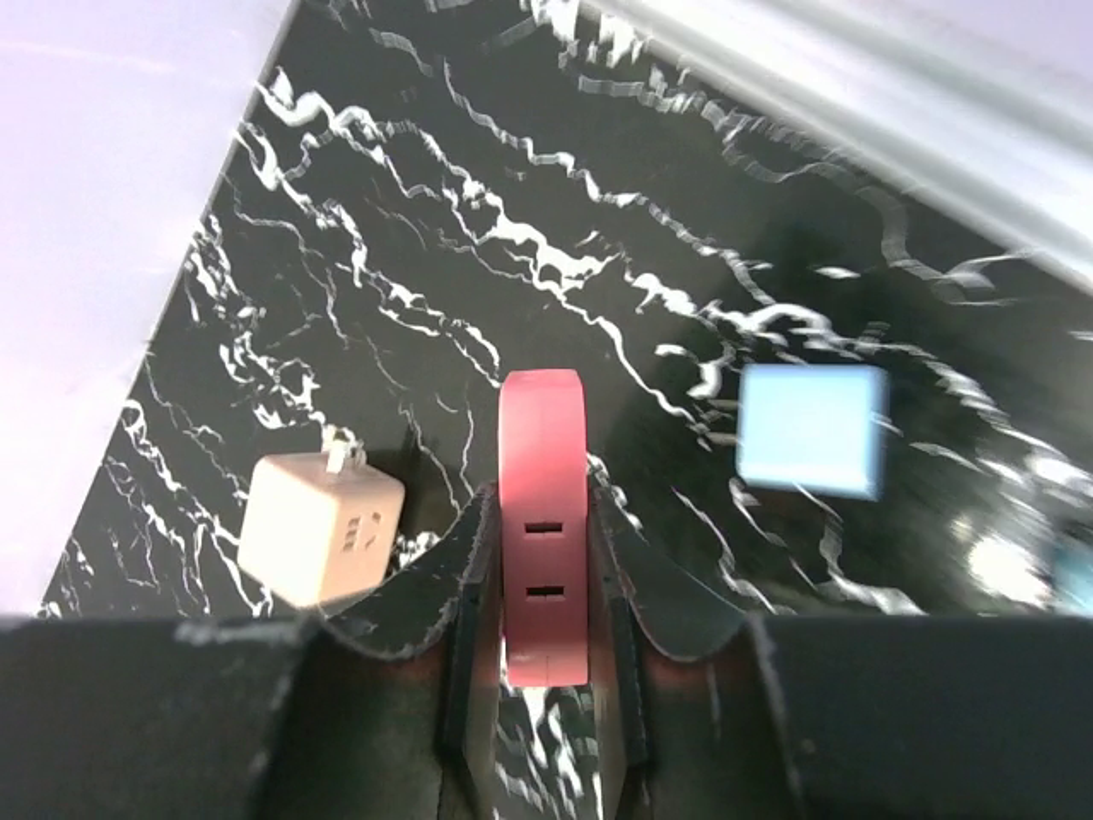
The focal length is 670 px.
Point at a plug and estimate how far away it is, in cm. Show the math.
Position in the image: (320, 521)
Edge pixels: (246, 508), (393, 541)
Apparent size = √((393 - 246)² + (541 - 508)²) = 151 px
Real size ≈ 7.1 cm
Depth = focal length × real size / apparent size = 670 × 7.1 / 151 = 31.5 cm
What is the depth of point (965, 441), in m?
0.222
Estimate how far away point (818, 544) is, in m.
0.245
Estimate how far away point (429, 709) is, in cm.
6.9
